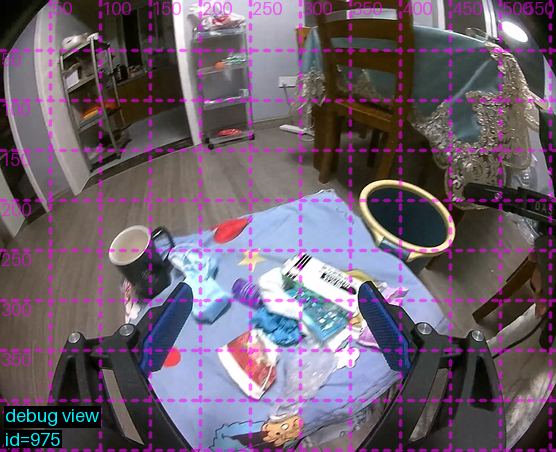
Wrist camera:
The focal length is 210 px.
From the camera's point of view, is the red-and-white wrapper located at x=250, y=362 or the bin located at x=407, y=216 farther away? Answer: The bin.
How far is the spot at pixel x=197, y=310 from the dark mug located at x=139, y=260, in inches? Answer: Roughly 4.6 inches.
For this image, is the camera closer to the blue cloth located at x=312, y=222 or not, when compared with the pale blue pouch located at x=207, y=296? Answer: No.
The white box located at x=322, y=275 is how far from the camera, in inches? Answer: Roughly 13.2 inches.
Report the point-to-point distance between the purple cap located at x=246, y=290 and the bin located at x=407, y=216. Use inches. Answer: Roughly 20.3 inches.
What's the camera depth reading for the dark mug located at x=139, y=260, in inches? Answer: Roughly 10.7 inches.
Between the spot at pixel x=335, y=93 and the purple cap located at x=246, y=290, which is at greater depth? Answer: The spot at pixel x=335, y=93.
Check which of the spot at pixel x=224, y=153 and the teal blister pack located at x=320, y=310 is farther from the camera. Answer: The spot at pixel x=224, y=153.
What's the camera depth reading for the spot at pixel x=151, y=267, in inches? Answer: Roughly 11.8 inches.
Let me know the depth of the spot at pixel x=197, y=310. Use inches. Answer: Roughly 11.5 inches.
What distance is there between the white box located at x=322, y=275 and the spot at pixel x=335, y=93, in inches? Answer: Roughly 29.7 inches.
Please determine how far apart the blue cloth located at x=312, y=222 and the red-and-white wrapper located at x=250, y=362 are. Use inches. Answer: Roughly 12.3 inches.
